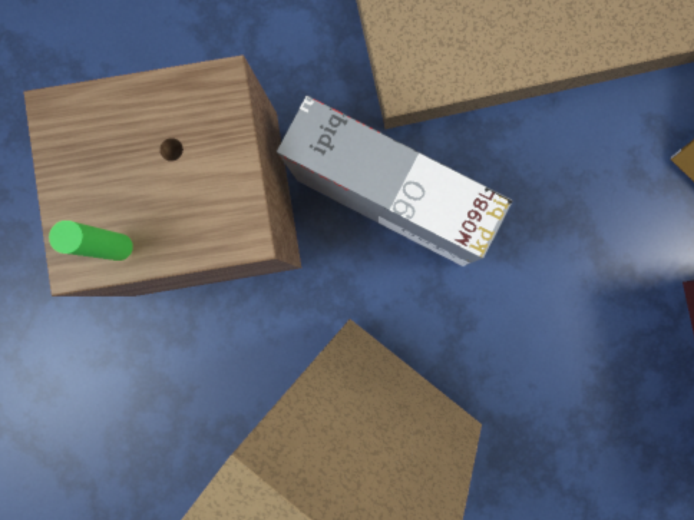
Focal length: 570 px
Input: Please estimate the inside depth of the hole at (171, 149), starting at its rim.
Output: 1.4 cm.
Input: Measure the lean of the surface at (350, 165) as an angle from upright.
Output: 90°.
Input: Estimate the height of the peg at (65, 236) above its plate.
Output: 3.8 cm.
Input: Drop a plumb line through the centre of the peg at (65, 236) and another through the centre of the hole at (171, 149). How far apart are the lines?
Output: 4.4 cm.
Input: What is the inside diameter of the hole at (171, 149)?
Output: 0.9 cm.
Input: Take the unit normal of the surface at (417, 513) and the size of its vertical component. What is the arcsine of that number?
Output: 26°.
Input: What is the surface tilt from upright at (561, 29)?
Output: 90°.
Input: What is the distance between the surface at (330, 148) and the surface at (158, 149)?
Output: 6.9 cm.
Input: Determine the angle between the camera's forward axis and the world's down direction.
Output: 5°.
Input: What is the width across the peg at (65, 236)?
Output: 1.1 cm.
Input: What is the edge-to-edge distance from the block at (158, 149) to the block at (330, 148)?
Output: 0.5 cm.
